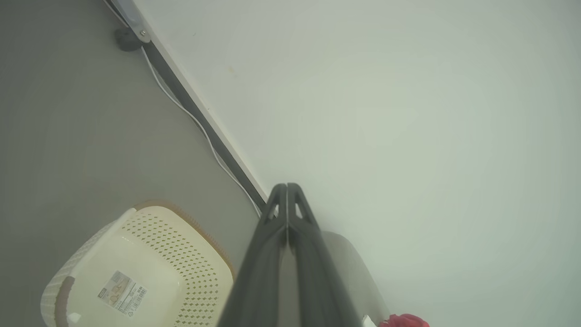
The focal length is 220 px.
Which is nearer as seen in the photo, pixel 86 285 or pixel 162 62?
pixel 86 285

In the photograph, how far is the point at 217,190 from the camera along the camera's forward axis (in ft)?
2.526

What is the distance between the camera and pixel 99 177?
456mm

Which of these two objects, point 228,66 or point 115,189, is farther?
point 228,66

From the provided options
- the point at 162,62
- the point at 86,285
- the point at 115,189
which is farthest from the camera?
the point at 162,62

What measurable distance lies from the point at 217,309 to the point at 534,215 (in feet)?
3.436

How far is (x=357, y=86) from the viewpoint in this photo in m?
0.613

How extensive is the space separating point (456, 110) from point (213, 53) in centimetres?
70.3

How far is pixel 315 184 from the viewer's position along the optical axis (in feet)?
2.776

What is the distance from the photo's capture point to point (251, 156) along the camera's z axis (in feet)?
2.715

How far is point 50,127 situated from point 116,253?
278 millimetres

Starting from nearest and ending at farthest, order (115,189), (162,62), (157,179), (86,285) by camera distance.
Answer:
(86,285), (115,189), (157,179), (162,62)

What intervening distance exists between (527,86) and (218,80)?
0.839 metres

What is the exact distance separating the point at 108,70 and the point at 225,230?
556 mm

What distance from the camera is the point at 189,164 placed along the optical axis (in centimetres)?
69.1

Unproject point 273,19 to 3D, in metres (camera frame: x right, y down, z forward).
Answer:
(-0.046, -0.390, 0.555)

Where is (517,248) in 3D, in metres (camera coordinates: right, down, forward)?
(0.892, 0.301, 0.829)

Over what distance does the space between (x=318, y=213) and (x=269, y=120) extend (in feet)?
1.455

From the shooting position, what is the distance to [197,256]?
498 millimetres

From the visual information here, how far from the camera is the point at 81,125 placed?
0.454 meters

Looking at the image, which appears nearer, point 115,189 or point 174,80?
point 115,189

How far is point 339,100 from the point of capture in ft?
2.115

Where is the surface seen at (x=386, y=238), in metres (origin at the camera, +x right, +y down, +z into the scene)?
(0.403, 0.280, 0.944)
